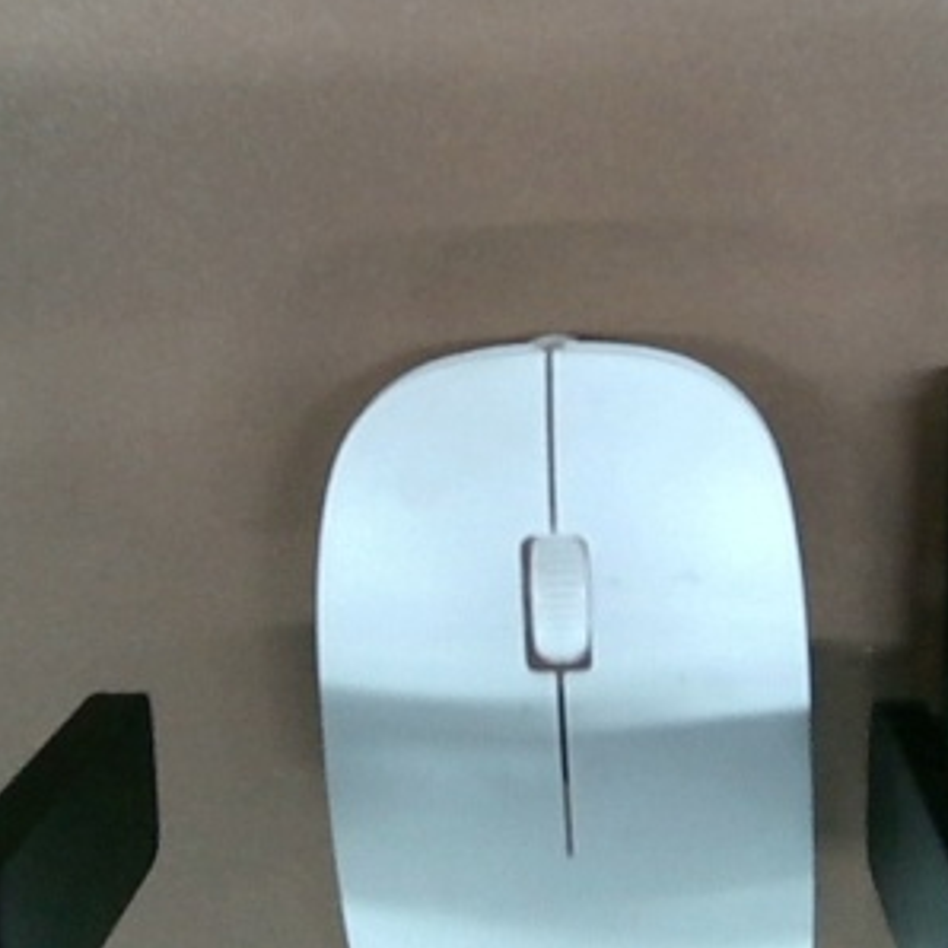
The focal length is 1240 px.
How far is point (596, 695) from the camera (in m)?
0.135
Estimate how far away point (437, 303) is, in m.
0.150
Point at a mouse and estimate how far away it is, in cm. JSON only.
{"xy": [567, 669], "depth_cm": 13.5}
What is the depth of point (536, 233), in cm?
14.7
